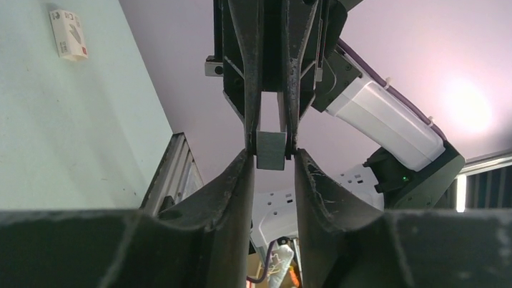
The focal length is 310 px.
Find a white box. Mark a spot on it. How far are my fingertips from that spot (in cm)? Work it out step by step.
Where the fingertips would meet: at (272, 153), depth: about 14.9 cm
White box: at (69, 36), depth: about 35.1 cm
Forward = object depth - fingertip depth = 35.1 - 14.9 = 20.2 cm
Right of the fingertips: about -23.8 cm
Down from the fingertips: about -11.0 cm
Distance = sqrt(forward^2 + right^2 + down^2) = sqrt(20.2^2 + (-23.8)^2 + (-11.0)^2) = 33.1 cm
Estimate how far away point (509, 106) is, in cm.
75.7
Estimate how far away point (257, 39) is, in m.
0.15
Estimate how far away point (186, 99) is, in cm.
70.0
